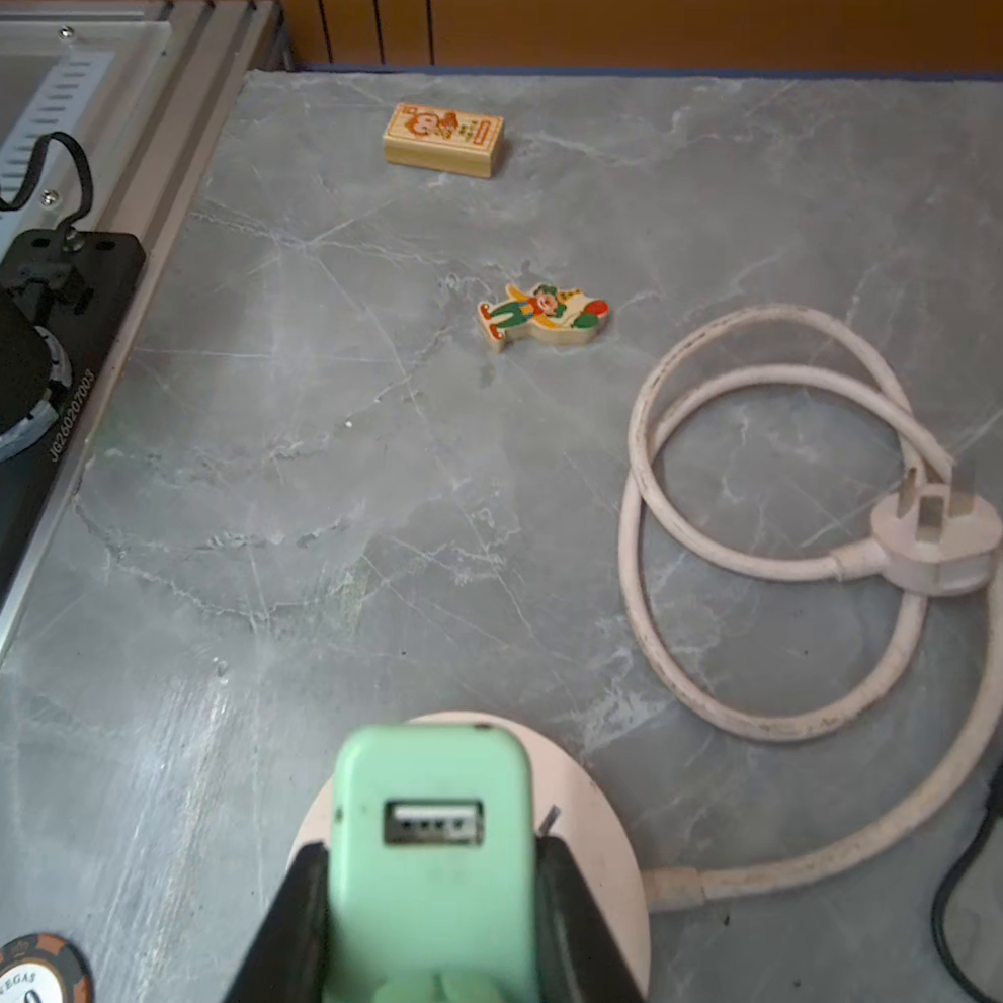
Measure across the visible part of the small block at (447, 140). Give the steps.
Real span ≈ 6.2 cm
Opposite edges: (386, 130), (501, 149)
Apparent span = √((501 − 386)² + (149 − 130)²) = 117 px
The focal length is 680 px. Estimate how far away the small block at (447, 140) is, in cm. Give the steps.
Depth = focal length × real span / apparent span = 680 × 6.2 / 117 = 36.0 cm
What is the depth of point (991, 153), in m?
0.34
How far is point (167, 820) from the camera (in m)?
0.23
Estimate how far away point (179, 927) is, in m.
0.21
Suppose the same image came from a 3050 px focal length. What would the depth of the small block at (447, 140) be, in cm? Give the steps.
Depth = focal length × real span / apparent span = 3050 × 6.2 / 117 = 161.6 cm
